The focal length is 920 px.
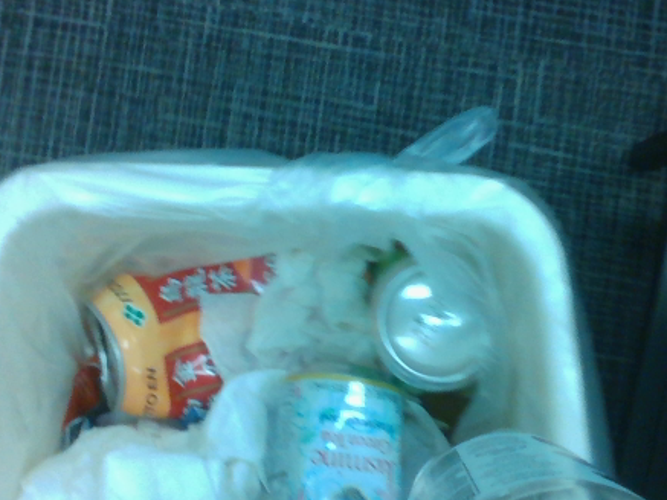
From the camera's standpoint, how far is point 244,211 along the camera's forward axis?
0.31m

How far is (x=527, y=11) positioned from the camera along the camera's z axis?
17.51 inches

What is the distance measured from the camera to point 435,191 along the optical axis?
30.4 centimetres

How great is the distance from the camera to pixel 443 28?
1.445 feet

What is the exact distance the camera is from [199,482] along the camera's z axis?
31.3 cm

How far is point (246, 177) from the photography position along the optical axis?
306 millimetres

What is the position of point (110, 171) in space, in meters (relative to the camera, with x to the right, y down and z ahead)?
(-0.072, -0.025, 0.305)

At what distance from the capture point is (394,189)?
0.30 m

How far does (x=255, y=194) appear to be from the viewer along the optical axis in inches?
12.05

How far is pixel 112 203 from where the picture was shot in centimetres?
30.6

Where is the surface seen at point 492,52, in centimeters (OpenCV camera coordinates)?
(7.6, -9.4, 44.2)
